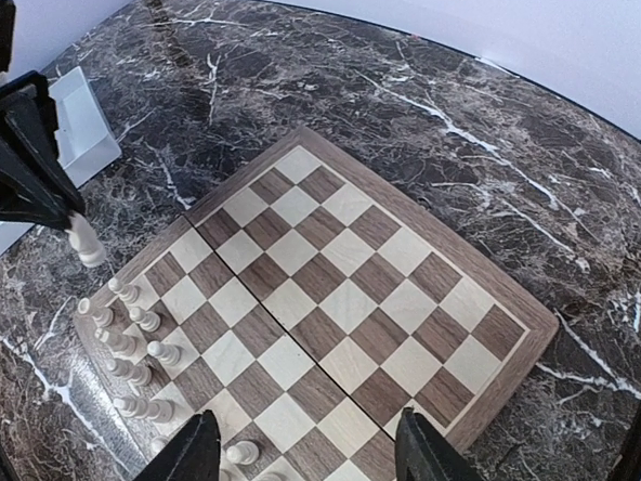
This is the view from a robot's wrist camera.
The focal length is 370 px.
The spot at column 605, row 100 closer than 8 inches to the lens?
no
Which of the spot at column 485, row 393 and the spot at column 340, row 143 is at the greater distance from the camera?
the spot at column 340, row 143
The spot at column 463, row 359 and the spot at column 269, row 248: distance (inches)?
around 6.5 inches
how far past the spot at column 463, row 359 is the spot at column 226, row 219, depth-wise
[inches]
around 3.0 inches
